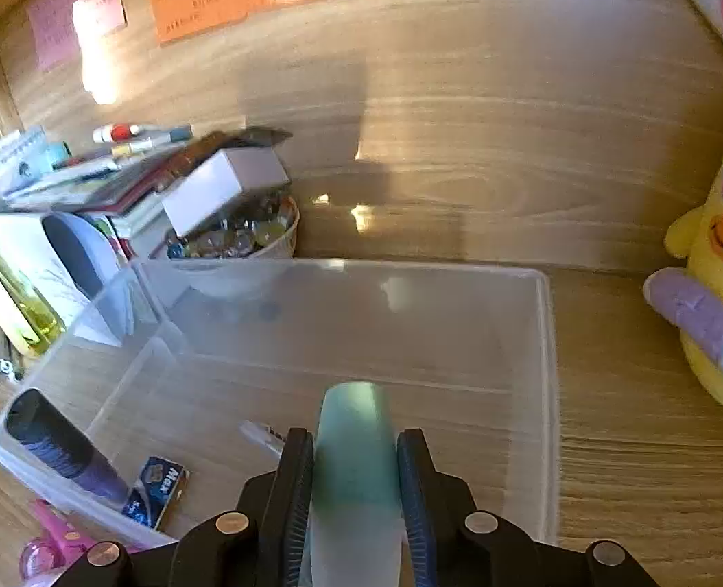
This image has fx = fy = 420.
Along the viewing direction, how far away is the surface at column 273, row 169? 31.0 cm
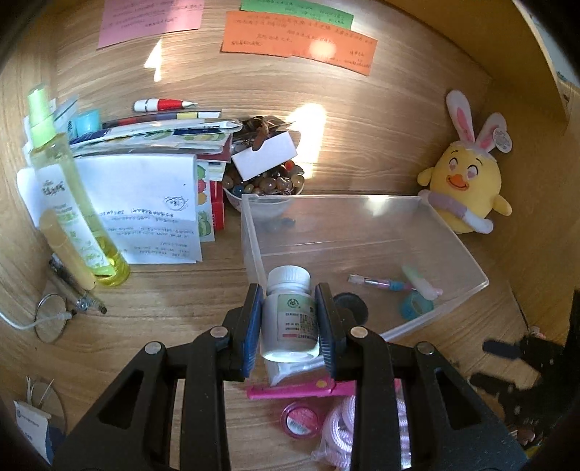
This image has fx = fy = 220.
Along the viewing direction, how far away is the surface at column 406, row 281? 25.7 cm
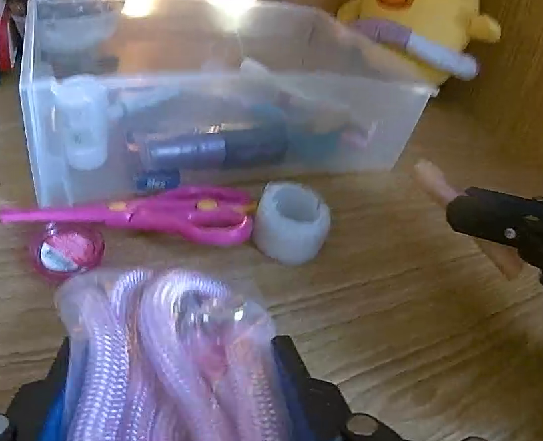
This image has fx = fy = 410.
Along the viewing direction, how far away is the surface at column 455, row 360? 19.3 cm
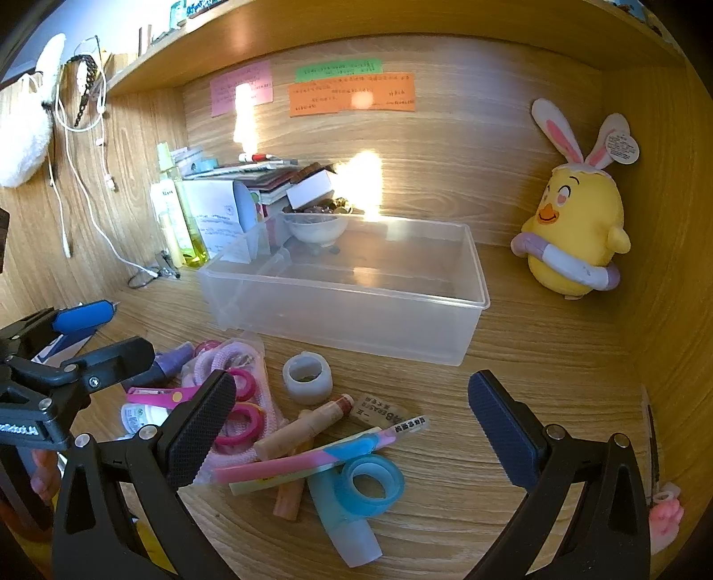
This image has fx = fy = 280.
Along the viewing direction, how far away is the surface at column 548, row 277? 27.6 cm
